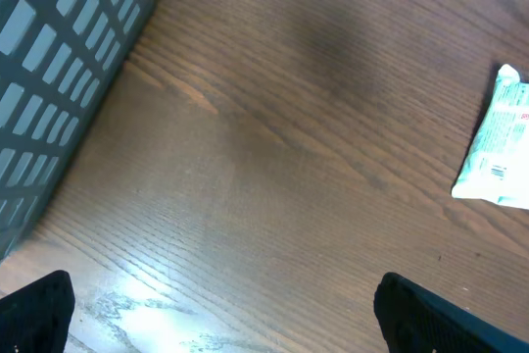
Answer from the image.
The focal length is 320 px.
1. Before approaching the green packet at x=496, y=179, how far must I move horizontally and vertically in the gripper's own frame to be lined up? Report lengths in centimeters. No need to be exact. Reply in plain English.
Move the gripper 27 cm to the right and 7 cm down.
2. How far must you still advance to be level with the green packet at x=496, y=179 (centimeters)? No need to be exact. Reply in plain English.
Estimated 21 cm.
